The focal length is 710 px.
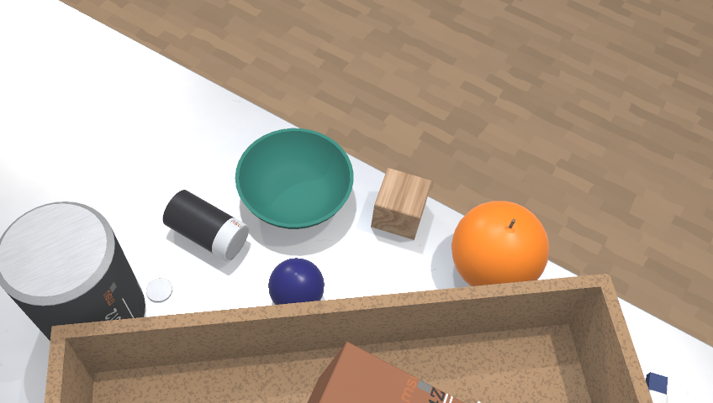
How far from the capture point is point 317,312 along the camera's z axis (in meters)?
0.475

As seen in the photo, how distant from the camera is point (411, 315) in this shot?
49.9 cm

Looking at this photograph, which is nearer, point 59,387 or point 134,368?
point 59,387

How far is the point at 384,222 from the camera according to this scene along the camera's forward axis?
1.912ft

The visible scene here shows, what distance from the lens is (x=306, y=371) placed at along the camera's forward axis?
0.528 m

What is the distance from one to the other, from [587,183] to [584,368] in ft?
2.920

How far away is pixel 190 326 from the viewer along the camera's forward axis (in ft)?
1.527

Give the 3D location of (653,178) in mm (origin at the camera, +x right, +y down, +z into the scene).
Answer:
(578, -45, 1383)

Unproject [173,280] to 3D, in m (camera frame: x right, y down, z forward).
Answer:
(-0.145, 0.063, 0.562)

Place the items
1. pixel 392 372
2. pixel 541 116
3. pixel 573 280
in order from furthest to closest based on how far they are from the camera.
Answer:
1. pixel 541 116
2. pixel 573 280
3. pixel 392 372

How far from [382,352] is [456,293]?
87 millimetres

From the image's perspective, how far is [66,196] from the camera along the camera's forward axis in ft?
1.952

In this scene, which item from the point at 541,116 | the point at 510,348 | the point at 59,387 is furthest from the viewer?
the point at 541,116

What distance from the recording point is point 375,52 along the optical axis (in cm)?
150.9

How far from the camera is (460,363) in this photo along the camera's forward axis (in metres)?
0.538

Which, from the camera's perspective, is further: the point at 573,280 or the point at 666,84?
the point at 666,84

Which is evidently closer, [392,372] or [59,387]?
[392,372]

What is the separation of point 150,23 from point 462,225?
46.03 inches

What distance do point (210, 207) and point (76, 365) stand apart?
15.4cm

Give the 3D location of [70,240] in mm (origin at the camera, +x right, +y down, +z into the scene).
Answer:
(-183, 25, 453)

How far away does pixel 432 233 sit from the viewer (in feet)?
1.961

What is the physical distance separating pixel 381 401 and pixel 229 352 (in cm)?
17.4

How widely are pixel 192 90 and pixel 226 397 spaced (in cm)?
29.2
